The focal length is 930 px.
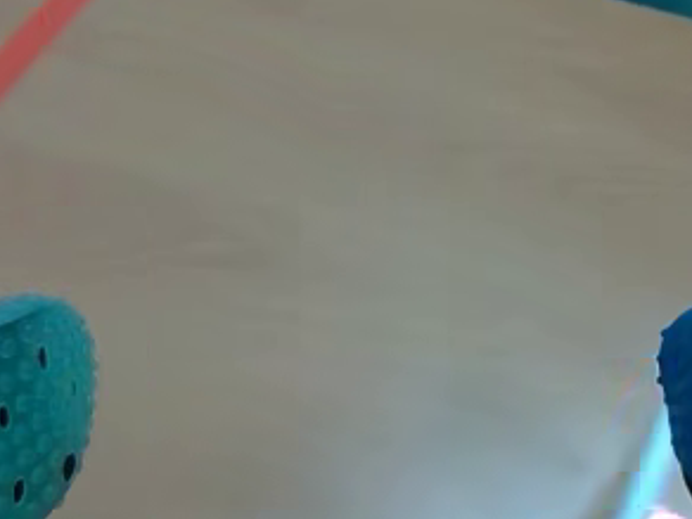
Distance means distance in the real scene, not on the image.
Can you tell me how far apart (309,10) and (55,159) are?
0.180 meters

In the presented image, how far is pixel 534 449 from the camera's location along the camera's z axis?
0.378 metres

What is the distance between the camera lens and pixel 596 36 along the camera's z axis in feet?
1.866

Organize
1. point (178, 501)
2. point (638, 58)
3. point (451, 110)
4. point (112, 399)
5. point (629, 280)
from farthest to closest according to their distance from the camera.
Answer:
1. point (638, 58)
2. point (451, 110)
3. point (629, 280)
4. point (112, 399)
5. point (178, 501)

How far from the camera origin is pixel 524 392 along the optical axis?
0.396 metres

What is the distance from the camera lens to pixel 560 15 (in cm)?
58.1

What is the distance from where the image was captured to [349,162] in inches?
18.85

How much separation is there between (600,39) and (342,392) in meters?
0.306

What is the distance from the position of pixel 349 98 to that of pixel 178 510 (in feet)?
0.819

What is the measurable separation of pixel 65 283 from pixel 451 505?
191 mm

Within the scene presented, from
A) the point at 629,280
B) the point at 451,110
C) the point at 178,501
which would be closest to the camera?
the point at 178,501

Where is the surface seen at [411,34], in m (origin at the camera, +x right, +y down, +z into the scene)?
(0.039, -0.132, 0.552)

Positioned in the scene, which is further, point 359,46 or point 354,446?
point 359,46

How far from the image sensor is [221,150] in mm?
476

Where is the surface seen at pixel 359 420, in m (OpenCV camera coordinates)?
(0.006, 0.066, 0.381)

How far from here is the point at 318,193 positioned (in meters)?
0.463

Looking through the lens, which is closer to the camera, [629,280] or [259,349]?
[259,349]

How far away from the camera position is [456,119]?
0.507 m

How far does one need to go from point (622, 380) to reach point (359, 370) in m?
0.118

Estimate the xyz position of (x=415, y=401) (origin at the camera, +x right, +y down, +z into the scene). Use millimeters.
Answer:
(30, 60, 389)

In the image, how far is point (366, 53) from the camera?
537mm

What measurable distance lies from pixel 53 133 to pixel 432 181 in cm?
18.6
